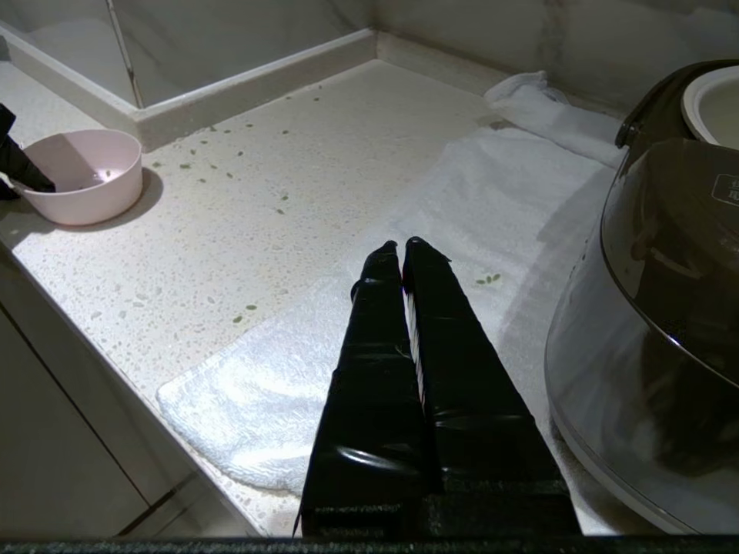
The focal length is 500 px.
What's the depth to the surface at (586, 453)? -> 268 mm
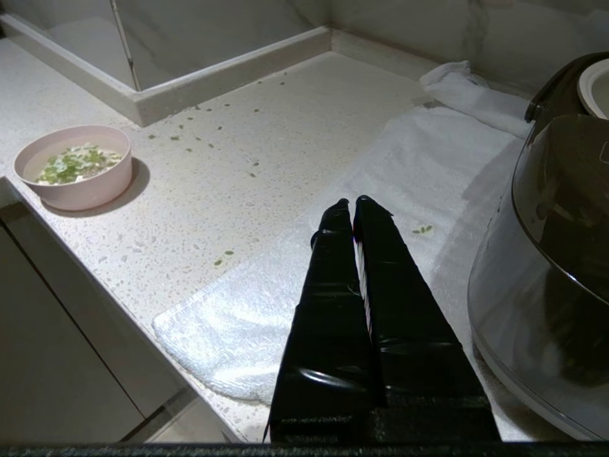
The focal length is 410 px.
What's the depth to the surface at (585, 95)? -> 325 mm
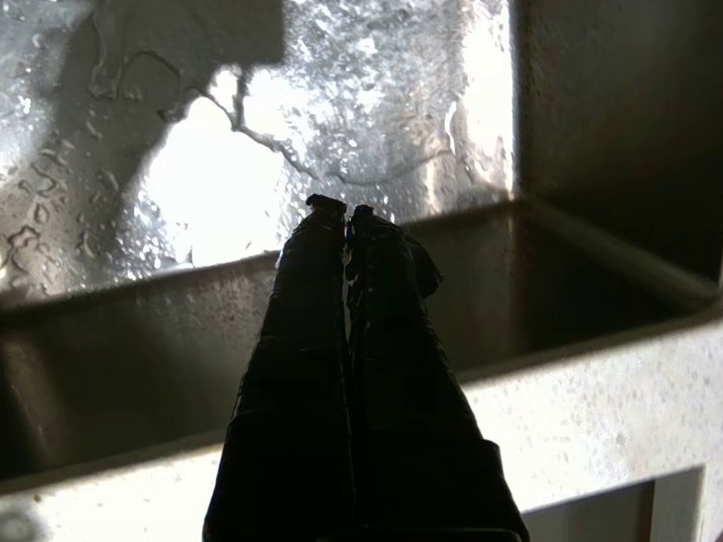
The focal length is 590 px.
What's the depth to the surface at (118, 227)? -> 453 mm
